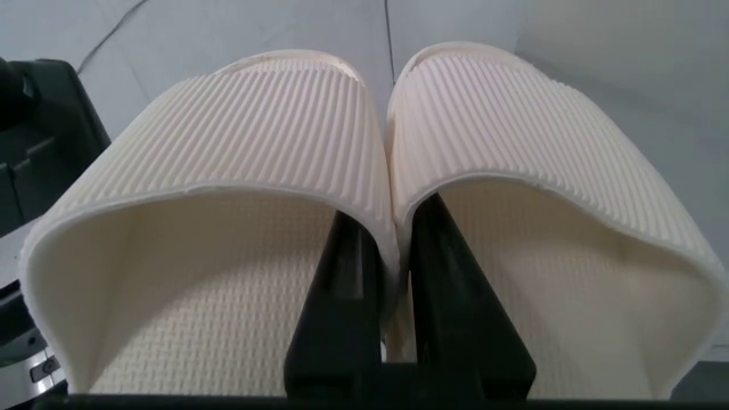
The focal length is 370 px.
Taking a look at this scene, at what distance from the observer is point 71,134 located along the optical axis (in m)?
0.452

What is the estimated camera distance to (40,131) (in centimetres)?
43.9

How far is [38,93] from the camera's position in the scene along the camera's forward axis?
1.451 feet

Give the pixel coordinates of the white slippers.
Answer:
(228, 228)

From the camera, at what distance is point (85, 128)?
0.460 m

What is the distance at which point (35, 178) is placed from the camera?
42.7 cm

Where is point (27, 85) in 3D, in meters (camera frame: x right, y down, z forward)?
(-0.391, -0.138, 0.430)

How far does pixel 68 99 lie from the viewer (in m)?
0.459

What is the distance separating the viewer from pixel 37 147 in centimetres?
43.5

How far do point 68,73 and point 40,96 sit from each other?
0.043 meters

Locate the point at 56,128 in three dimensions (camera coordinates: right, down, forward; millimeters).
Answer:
(-372, -92, 447)

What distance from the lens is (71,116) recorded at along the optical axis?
0.456 meters
